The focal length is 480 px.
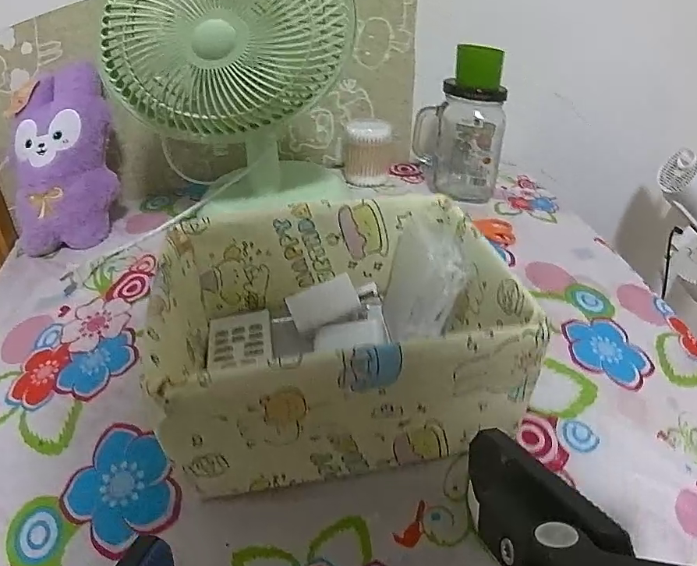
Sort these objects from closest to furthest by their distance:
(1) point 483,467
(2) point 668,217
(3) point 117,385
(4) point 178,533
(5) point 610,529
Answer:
(5) point 610,529 < (1) point 483,467 < (4) point 178,533 < (3) point 117,385 < (2) point 668,217

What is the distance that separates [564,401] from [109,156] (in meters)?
0.585

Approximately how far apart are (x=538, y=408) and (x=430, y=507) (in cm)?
11.1

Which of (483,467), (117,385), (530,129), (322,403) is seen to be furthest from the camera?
(530,129)

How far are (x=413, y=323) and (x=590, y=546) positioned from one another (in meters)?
0.257

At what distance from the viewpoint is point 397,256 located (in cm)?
34.9

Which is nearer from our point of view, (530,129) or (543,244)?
(543,244)

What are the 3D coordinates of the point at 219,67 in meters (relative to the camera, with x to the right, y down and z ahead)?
(-0.100, -0.179, 0.351)

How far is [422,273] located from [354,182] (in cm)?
31.9

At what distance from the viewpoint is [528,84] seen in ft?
2.107

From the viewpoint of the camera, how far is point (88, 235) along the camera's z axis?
49.6 centimetres

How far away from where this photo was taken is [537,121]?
681 millimetres

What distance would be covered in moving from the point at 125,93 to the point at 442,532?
0.423 meters

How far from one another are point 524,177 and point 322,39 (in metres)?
0.395

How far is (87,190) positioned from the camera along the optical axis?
18.90 inches

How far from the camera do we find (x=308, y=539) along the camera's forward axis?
22.8cm

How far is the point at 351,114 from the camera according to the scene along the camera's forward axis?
0.623 m

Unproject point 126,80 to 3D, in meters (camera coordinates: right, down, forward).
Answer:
(-0.187, -0.188, 0.362)

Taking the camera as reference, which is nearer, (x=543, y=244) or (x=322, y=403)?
(x=322, y=403)

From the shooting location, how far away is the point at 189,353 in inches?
10.59

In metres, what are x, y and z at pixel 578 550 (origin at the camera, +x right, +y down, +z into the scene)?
(0.034, 0.037, 0.055)

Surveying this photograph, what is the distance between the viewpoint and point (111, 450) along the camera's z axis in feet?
0.901

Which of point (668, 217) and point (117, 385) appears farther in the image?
point (668, 217)
